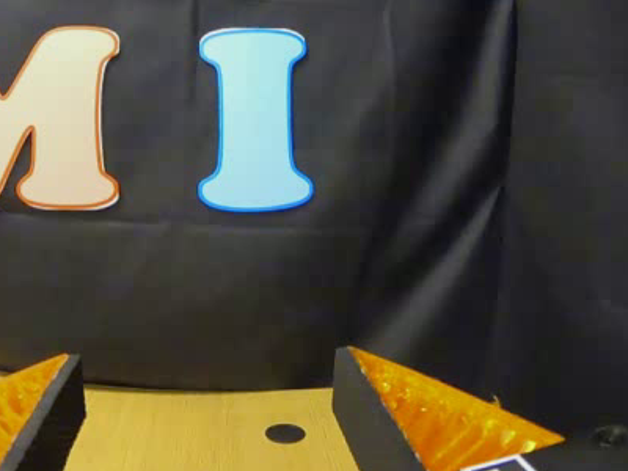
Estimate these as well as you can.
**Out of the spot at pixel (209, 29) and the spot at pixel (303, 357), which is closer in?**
The spot at pixel (209, 29)

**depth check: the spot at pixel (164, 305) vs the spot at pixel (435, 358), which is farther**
The spot at pixel (435, 358)

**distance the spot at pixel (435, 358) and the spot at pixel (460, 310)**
0.112 meters

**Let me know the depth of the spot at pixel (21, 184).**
0.649 meters

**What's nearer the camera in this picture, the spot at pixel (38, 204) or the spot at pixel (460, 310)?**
The spot at pixel (38, 204)

